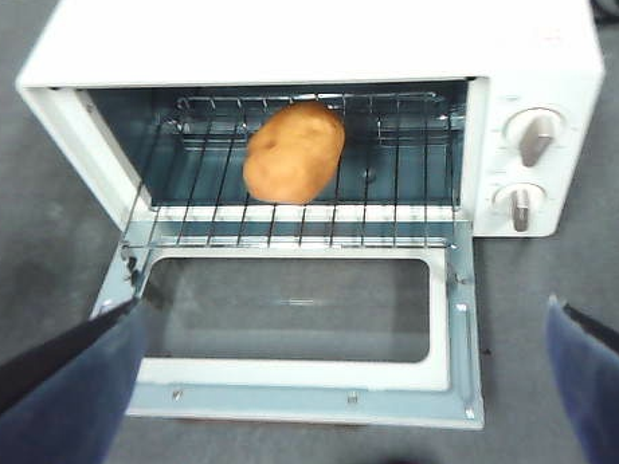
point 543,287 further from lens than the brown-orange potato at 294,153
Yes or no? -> Yes.
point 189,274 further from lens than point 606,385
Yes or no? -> Yes.
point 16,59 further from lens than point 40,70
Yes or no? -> Yes.
